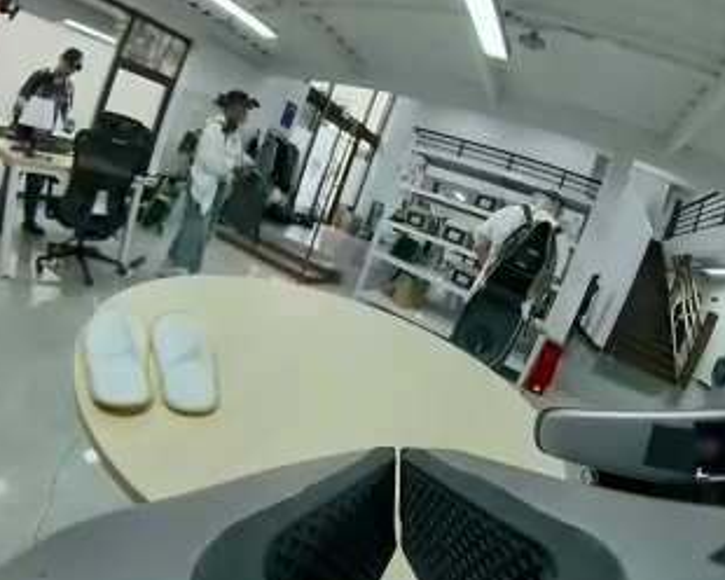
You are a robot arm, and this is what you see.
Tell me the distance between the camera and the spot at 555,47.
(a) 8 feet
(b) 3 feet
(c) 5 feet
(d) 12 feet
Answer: (a) 8 feet
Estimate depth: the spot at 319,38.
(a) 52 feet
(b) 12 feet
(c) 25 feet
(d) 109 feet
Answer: (b) 12 feet
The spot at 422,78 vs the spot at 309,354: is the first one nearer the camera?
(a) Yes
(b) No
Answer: (b) No
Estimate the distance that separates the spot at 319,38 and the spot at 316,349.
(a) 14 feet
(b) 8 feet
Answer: (a) 14 feet
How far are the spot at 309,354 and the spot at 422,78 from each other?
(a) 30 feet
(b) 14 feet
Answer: (b) 14 feet
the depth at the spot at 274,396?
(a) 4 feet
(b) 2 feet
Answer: (b) 2 feet
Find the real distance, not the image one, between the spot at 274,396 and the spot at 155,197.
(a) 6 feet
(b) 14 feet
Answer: (b) 14 feet
